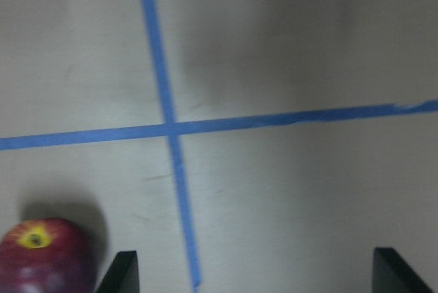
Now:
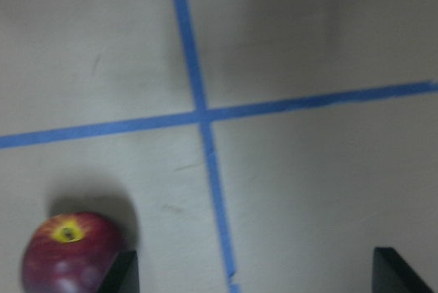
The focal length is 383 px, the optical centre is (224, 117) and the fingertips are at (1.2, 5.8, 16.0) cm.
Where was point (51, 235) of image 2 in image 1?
[19, 240]
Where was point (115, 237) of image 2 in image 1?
[82, 244]
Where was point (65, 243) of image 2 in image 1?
[32, 249]
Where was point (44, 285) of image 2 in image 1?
[9, 290]
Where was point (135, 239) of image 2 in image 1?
[104, 246]
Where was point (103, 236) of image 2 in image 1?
[70, 243]
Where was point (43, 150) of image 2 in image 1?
[15, 156]
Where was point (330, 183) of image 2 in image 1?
[296, 198]
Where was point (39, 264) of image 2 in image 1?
[5, 269]
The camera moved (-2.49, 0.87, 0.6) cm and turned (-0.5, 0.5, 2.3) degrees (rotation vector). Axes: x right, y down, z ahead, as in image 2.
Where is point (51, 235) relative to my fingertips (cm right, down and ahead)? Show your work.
In image 1: (19, 240)
Lens distortion: small
Corrected for the turn = (19, 240) rotated by (0.5, -0.5, -2.3) degrees = (20, 245)
Shift in x = 20 - 51 = -31 px
Pixels from centre = 20 - 224 = -204 px
Depth = (focal length × move right - pixels from centre × move ahead) / shift = (383 × (-2.49) - (-204) × 0.6) / (-31) = (-953.67 - (-122.4)) / (-31) = -831.27 / (-31) = 26.8 cm
Right of the camera = (x - centre x) × depth / focal length = (51 - 224) × 26.8 / 383 = -12.1 cm
Down from the camera = (y - centre y) × depth / focal length = (235 - 117) × 26.8 / 383 = 8.3 cm
From the fingertips = (right, down, depth) - fingertips = (-12.1, 8.3, 26.8) - (1.2, 5.8, 16.0) = (-13.3, 2.5, 10.8) cm
Between the fingers? no
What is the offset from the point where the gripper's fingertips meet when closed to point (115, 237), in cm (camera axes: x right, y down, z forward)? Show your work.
In image 1: (82, 244)
Lens distortion: small
Corrected for the turn = (82, 244) rotated by (0.5, -0.5, -2.3) degrees = (84, 246)
Shift in x = 84 - 115 = -31 px
Pixels from centre = 84 - 224 = -140 px
Depth = (focal length × move right - pixels from centre × move ahead) / shift = (383 × (-2.49) - (-140) × 0.6) / (-31) = (-953.67 - (-84)) / (-31) = -869.67 / (-31) = 28.1 cm
Right of the camera = (x - centre x) × depth / focal length = (115 - 224) × 28.1 / 383 = -8.0 cm
Down from the camera = (y - centre y) × depth / focal length = (237 - 117) × 28.1 / 383 = 8.8 cm
From the fingertips = (right, down, depth) - fingertips = (-8.0, 8.8, 28.1) - (1.2, 5.8, 16.0) = (-9.2, 3.0, 12.1) cm
Between the fingers? no
